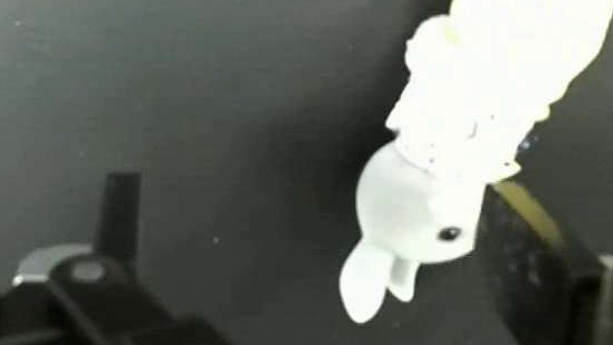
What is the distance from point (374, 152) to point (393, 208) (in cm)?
2.0

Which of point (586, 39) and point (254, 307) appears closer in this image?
point (586, 39)

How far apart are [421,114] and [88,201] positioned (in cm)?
9.0

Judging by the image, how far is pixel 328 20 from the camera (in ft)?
0.689

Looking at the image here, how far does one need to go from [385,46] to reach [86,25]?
0.077 meters

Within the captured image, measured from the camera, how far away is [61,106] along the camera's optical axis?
0.678ft

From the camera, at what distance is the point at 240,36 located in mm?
208

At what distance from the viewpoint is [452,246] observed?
21.7cm

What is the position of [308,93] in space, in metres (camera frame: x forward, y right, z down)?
(0.217, 0.000, -0.021)

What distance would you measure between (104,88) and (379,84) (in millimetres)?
72

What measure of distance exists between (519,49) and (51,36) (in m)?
0.112

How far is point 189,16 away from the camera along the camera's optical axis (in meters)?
0.203

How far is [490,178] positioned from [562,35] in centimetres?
3.7

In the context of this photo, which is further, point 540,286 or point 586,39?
point 586,39

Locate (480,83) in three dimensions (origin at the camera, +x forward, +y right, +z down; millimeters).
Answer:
(202, 40, -21)

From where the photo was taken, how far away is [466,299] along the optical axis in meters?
0.251

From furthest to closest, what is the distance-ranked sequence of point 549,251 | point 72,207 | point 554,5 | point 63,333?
1. point 72,207
2. point 554,5
3. point 549,251
4. point 63,333

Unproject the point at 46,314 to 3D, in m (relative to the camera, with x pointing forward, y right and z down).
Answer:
(0.115, -0.038, 0.021)

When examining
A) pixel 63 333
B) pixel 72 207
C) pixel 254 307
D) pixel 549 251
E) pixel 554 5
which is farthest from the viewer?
pixel 254 307

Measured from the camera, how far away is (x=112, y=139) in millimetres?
213

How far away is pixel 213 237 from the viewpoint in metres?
0.229

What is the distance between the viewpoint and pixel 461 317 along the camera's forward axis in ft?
0.832
